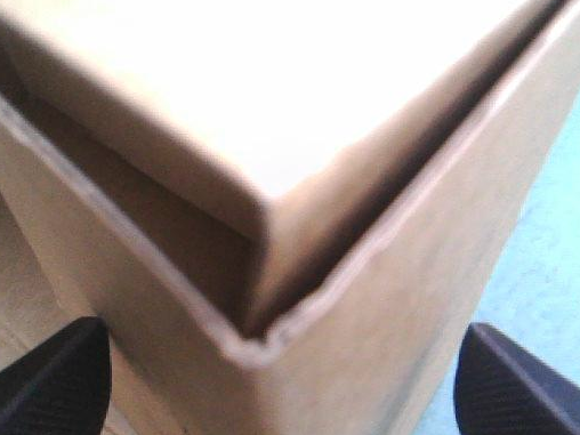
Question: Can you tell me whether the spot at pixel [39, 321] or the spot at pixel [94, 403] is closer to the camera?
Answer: the spot at pixel [94, 403]

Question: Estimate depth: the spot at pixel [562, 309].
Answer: roughly 9.9 inches

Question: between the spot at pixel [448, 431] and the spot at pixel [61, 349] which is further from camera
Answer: the spot at pixel [448, 431]

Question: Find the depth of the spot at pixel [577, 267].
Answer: roughly 10.4 inches

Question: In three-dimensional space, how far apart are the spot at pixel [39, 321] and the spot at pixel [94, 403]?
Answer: roughly 6.1 inches

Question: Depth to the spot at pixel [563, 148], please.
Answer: roughly 12.2 inches

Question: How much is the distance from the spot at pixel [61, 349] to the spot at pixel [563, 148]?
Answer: roughly 11.4 inches

